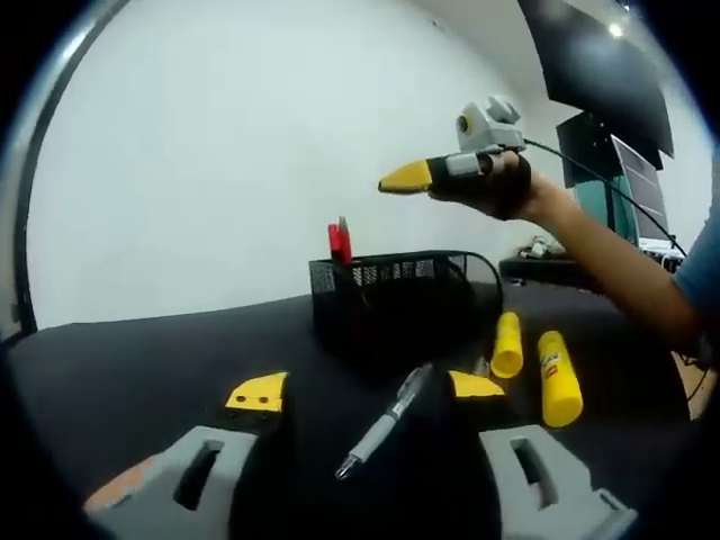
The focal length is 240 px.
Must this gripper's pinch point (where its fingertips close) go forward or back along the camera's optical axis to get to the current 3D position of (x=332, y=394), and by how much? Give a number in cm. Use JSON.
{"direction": "forward", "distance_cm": 5.0}

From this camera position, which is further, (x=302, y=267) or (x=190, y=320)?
(x=302, y=267)

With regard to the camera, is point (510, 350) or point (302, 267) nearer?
point (510, 350)

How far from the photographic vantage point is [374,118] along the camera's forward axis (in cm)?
64.3

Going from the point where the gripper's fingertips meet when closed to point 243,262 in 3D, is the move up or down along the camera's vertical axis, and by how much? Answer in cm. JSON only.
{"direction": "up", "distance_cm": 6.7}

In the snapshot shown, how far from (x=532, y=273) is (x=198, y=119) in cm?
148.0

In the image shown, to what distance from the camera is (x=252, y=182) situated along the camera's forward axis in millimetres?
474

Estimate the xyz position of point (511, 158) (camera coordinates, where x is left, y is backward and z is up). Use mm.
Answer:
(-157, -202, 121)

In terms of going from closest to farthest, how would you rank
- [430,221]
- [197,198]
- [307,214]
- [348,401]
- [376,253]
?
[348,401] < [197,198] < [307,214] < [376,253] < [430,221]

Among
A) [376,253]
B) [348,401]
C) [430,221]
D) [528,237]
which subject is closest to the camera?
[348,401]

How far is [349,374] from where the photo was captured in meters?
0.21

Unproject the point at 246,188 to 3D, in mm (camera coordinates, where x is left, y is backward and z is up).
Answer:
(267, -468, 184)

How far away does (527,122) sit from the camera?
4.533ft

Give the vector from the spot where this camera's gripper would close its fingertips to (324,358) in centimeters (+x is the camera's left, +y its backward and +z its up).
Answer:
(4.1, -11.7, -4.4)

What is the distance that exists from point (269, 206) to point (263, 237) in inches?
2.91

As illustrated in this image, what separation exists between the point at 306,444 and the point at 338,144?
65.3 centimetres

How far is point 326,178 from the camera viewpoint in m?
0.58

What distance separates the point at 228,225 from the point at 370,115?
1.743 feet

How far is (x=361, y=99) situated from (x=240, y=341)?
0.73 metres

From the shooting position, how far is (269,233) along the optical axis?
0.51 meters

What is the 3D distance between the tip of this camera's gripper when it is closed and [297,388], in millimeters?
95

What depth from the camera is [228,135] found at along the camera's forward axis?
423 millimetres

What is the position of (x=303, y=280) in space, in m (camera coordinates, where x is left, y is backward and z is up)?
(0.151, -0.566, -0.025)

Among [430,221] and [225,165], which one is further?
[430,221]

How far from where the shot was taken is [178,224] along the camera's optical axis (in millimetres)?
385

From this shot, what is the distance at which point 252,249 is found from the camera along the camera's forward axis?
19.31 inches

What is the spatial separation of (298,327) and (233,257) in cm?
25.6
